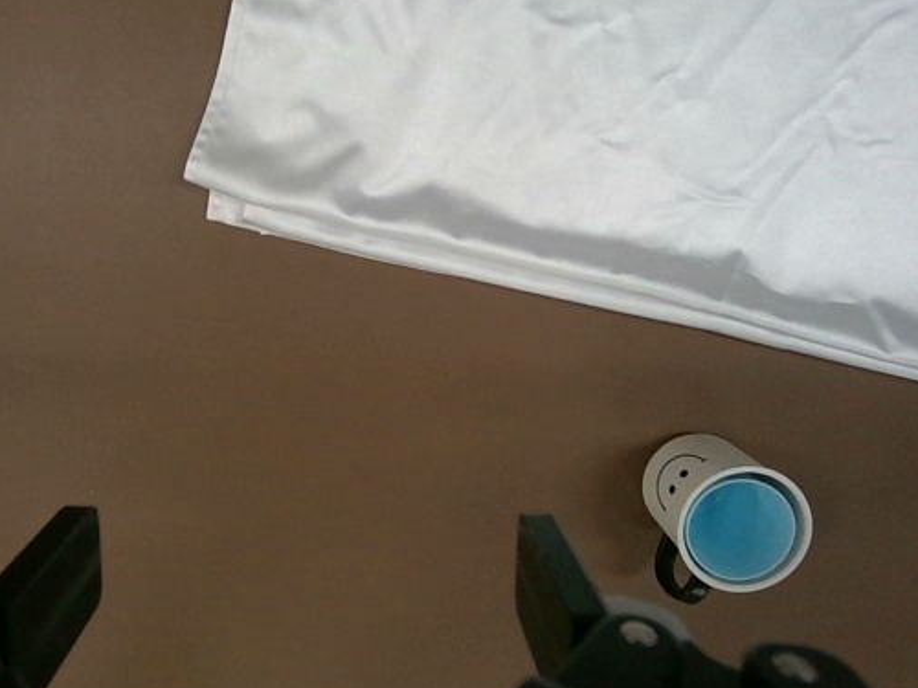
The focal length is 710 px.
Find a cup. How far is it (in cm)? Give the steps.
Location: (738, 521)
Endpoints: (717, 437), (741, 591)
Apparent span = sqrt((741 - 717)^2 + (591 - 437)^2) = 156 px
True span ≈ 11.0 cm
Depth = focal length * true span / apparent span = 710 * 11.0 / 156 = 50.1 cm
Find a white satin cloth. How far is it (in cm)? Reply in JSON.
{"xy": [612, 68], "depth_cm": 54.8}
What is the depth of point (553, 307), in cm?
57.2
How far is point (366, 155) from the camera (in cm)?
56.0
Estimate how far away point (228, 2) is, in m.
0.555
